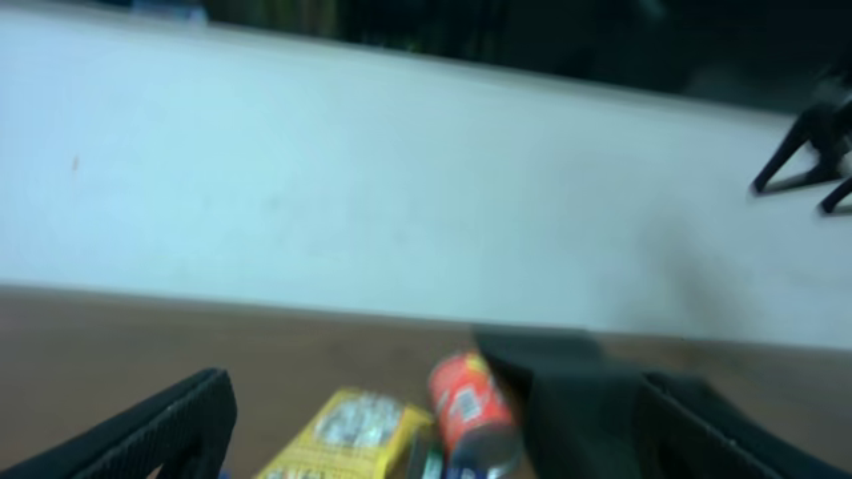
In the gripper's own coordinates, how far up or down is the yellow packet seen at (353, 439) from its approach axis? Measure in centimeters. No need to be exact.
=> down: 25
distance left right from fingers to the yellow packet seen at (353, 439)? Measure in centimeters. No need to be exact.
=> left: 7
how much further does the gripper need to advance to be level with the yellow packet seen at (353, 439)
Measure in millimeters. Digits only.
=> 194
